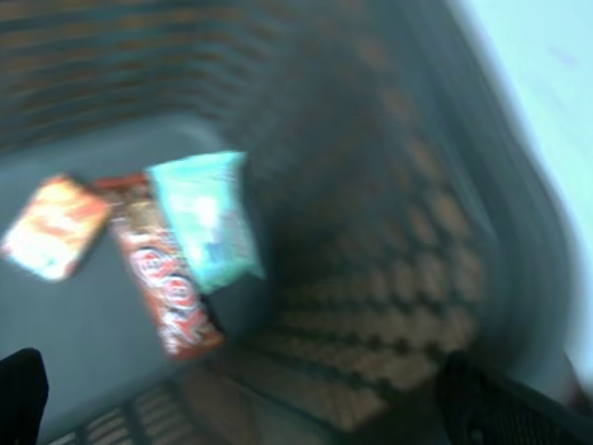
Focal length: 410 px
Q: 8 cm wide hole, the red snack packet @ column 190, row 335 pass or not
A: Yes
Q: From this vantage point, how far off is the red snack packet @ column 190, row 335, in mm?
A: About 356 mm
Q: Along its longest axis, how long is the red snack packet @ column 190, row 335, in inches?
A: About 6.9 in
